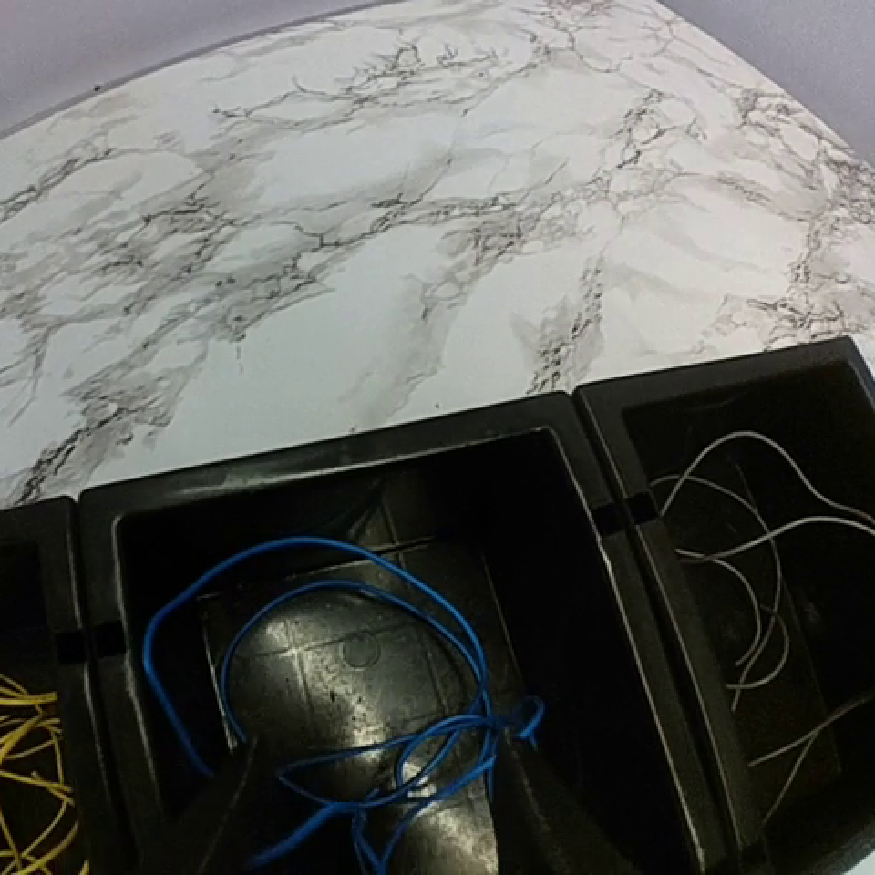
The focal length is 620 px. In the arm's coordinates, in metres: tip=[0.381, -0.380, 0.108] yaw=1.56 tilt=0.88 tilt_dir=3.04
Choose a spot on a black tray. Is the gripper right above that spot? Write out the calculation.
Black tray: at (874, 766)
Spot straight below the gripper: (355, 749)
Offset right in the picture: about 0.193 m
Offset up in the picture: about -0.034 m
Picture right, in the arm's axes = (cos(yaw), sin(yaw)) = (cos(1.56), sin(1.56)) = (0.011, 1.000)
Picture up, in the arm's axes = (-sin(yaw), cos(yaw)) = (-1.000, 0.011)
Move = offset right * picture right + offset up * picture up = 0.193 * (0.011, 1.000) + (-0.034) * (-1.000, 0.011) = (0.036, 0.193) m
Goal = tip + move = (0.381, -0.380) + (0.036, 0.193) = (0.417, -0.187) m
Distance to move = sqrt(0.036^2 + 0.193^2) = 0.196 m
Lined up (within 0.02 m)? 0.196 >= 0.02, so no
